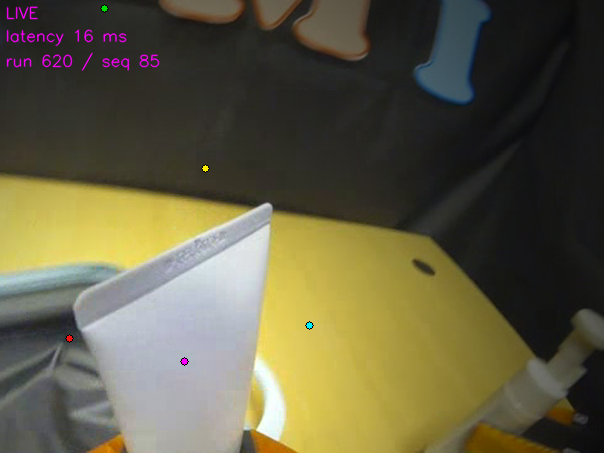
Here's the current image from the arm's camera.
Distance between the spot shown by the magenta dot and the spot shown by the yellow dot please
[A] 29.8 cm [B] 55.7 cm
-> [B]
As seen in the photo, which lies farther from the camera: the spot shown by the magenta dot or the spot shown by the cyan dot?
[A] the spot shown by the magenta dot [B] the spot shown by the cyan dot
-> [B]
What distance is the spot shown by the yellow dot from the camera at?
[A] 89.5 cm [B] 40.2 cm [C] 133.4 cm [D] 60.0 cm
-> [D]
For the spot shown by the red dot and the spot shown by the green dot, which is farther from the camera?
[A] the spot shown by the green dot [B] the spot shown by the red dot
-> [A]
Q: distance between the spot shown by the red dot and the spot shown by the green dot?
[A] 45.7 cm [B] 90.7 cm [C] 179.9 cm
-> [A]
